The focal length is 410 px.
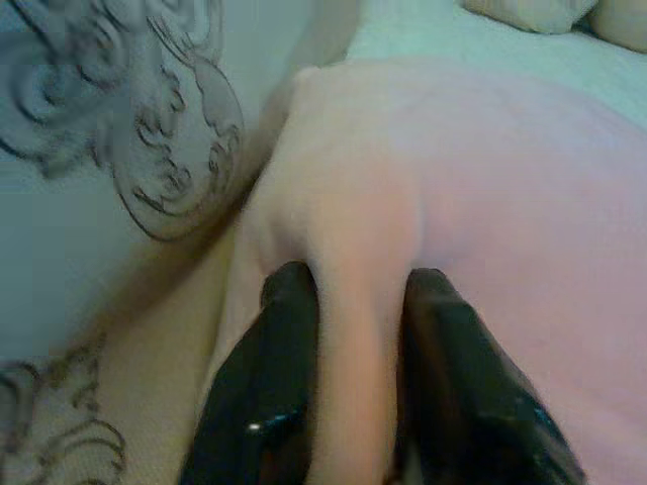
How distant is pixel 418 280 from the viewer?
8.0 cm

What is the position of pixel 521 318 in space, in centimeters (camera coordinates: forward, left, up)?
(9.9, -4.7, -1.8)

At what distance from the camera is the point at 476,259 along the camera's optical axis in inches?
4.23

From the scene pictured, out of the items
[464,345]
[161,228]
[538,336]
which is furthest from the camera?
[161,228]

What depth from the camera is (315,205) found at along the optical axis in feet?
0.310

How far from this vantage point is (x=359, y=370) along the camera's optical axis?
0.224 ft

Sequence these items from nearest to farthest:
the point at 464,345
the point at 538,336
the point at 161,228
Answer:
the point at 464,345 → the point at 538,336 → the point at 161,228

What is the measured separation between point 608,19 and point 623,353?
114.2 cm

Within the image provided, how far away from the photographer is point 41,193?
0.092 metres

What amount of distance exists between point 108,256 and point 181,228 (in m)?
0.033

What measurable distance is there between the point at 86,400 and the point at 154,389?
2.0cm

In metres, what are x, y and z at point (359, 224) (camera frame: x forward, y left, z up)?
(0.088, -0.007, 0.004)

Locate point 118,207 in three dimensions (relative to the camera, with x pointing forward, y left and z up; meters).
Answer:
(0.117, 0.058, 0.010)

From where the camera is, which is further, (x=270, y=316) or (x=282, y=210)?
(x=282, y=210)

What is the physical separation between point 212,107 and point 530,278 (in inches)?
4.82

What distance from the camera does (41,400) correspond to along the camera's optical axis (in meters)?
0.109

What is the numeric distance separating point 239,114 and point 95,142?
82mm

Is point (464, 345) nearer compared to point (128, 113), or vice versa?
point (464, 345)

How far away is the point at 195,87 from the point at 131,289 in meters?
0.071

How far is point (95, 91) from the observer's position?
9.9cm

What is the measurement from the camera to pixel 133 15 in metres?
0.108

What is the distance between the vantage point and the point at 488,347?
0.212 feet

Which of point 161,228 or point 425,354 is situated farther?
point 161,228
